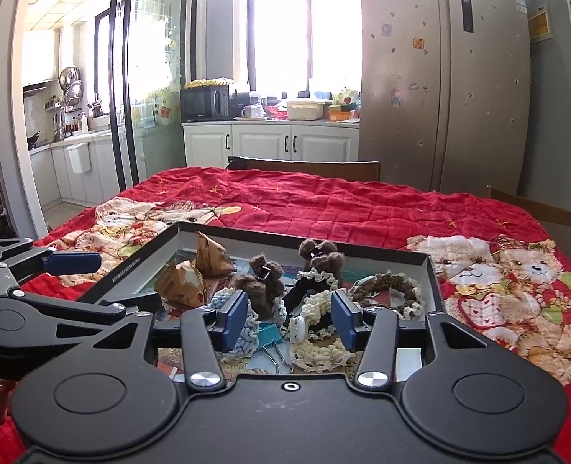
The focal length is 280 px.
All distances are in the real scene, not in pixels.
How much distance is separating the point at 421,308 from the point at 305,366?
126 millimetres

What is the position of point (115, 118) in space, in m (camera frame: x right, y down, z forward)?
(-1.131, -0.742, 1.539)

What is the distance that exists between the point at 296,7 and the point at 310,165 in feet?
6.118

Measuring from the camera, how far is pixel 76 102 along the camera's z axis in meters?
2.732

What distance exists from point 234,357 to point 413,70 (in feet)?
4.583

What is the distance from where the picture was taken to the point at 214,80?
6.117 ft

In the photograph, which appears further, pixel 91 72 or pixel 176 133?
pixel 91 72

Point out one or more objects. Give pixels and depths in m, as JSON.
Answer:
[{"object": "fridge", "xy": [445, 81], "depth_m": 1.063}, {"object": "teal binder clip", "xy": [266, 336], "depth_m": 0.225}, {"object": "quilt", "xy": [330, 203], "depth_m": 0.509}, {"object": "cream scrunchie", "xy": [319, 350], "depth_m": 0.206}]

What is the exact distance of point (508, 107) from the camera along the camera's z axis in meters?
0.986

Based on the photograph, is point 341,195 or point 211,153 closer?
point 341,195

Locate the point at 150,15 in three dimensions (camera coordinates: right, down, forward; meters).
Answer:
(-1.052, -1.661, 1.544)

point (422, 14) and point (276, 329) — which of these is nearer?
point (276, 329)

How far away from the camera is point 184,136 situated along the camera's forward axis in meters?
2.096

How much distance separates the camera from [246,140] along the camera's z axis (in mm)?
1919

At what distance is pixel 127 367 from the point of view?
0.054 m

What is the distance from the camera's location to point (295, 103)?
1.790 metres

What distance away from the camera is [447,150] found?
119.8 centimetres

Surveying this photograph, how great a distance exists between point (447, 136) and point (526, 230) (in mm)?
967
